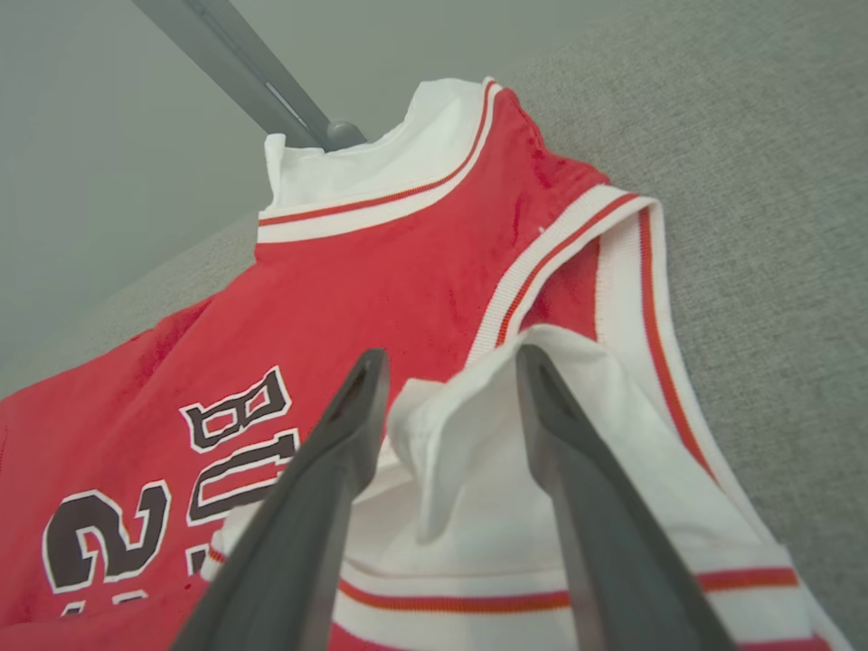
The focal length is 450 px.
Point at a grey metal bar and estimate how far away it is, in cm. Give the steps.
Position in the image: (237, 64)
Opposite edges: (226, 93), (269, 49)
Size in the image = √((269 − 226)² + (93 − 49)²) = 62 px
Real size ≈ 7.2 cm
Distance from the camera = focal length × real size / size in the image = 450 × 7.2 / 62 = 52.3 cm
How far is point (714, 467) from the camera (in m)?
0.110
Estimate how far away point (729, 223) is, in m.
0.140
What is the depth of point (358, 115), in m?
0.567
